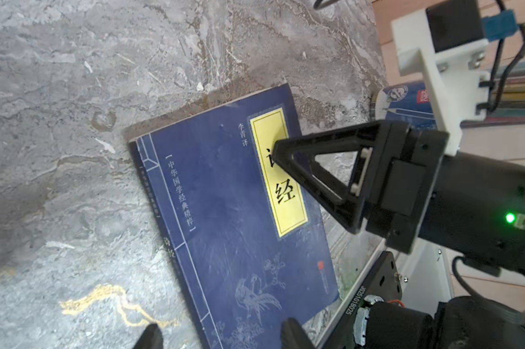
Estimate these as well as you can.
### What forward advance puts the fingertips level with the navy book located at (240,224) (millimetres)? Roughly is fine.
113 mm

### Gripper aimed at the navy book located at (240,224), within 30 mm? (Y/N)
N

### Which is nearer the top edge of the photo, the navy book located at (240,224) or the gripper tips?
the navy book located at (240,224)

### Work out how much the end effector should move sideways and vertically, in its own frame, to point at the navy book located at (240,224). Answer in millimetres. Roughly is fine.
right: 13 mm, down: 48 mm

